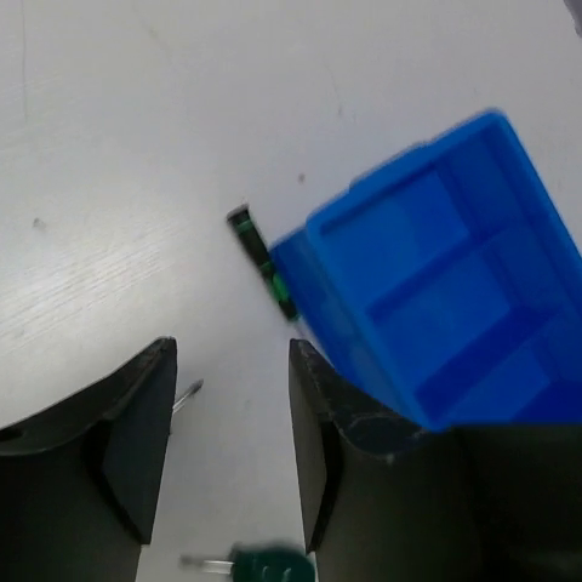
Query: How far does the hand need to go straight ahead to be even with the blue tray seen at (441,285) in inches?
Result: 7.7
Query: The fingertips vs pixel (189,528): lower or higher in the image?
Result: higher
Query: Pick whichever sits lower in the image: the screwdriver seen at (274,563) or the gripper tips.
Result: the screwdriver seen at (274,563)
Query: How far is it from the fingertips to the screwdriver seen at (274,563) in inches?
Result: 9.9
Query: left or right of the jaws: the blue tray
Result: right
